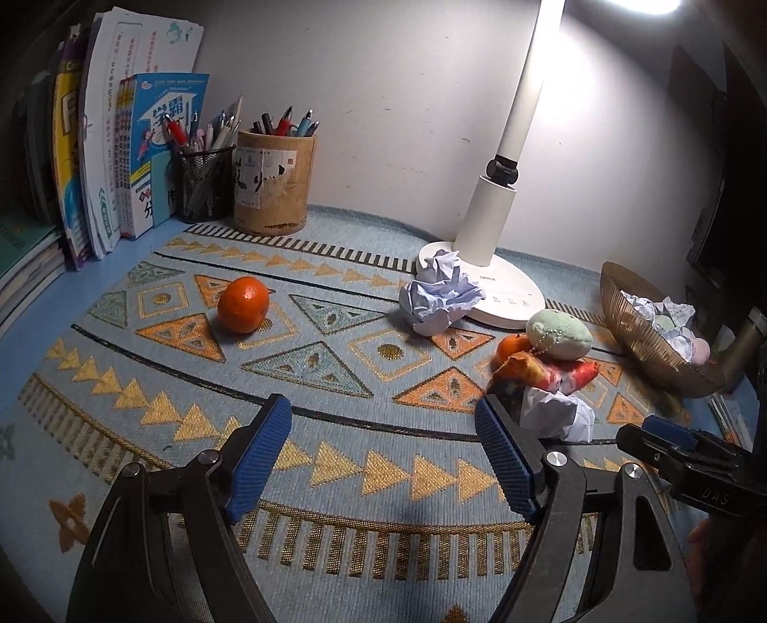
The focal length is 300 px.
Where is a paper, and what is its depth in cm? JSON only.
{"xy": [440, 295], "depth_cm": 23.0}
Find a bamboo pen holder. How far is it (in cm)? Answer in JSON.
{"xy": [273, 167], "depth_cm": 27.0}
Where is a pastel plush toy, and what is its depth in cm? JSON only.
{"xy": [557, 334], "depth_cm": 16.6}
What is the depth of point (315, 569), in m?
0.095
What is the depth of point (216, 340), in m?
0.187
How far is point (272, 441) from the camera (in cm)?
9.2
